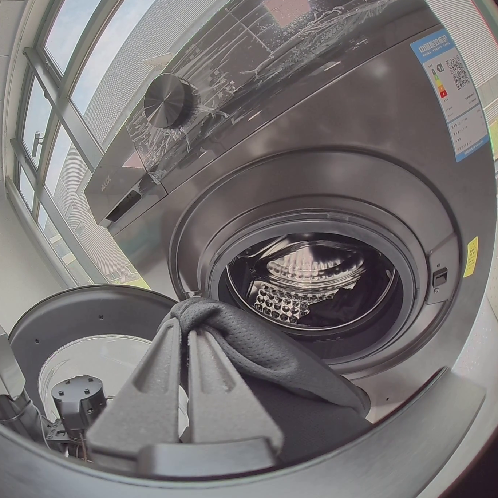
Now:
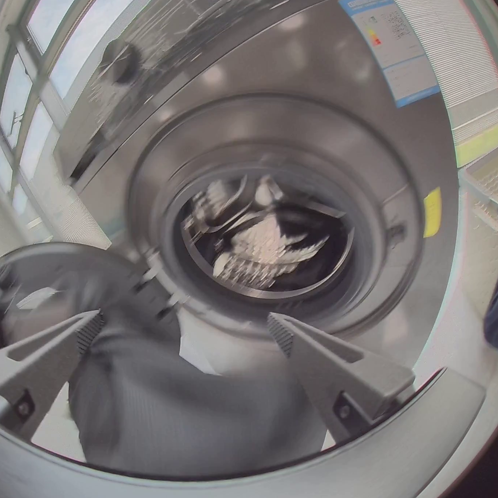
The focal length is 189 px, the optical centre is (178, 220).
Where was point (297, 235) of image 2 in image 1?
[333, 261]
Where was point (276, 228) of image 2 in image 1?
[311, 255]
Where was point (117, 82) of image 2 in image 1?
[170, 125]
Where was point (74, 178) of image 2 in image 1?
[112, 219]
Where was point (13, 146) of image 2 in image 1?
[36, 167]
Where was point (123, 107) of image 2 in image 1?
[174, 155]
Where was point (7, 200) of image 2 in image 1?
[30, 217]
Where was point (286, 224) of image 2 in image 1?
[321, 250]
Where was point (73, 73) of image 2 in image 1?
[94, 95]
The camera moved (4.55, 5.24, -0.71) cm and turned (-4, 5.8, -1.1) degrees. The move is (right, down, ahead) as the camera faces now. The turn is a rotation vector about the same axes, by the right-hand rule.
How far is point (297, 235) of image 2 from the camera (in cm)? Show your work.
In image 1: (333, 261)
Lens distortion: too large to triangulate
Depth by eye ≈ 50.2 cm
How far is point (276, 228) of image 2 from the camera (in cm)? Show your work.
In image 1: (311, 255)
Lens distortion: too large to triangulate
Depth by eye ≈ 52.2 cm
